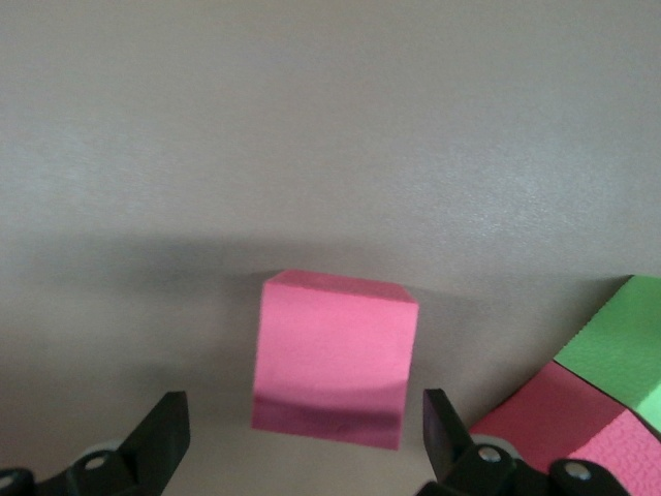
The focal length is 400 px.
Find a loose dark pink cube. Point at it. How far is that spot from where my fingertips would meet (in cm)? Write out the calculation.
Where the fingertips would meet: pixel (306, 395), depth ≈ 16.4 cm
Loose dark pink cube: pixel (336, 354), depth ≈ 15.2 cm
Forward = object depth − fingertip depth = 15.2 − 16.4 = -1.2 cm
Right of the fingertips ≈ 1.2 cm
Down from the fingertips ≈ -2.0 cm
Distance = √(forward² + right² + down²) = √((-1.2)² + 1.2² + (-2.0)²) = 2.6 cm
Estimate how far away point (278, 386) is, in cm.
15.4
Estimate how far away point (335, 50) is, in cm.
20.3
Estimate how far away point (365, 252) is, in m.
0.21
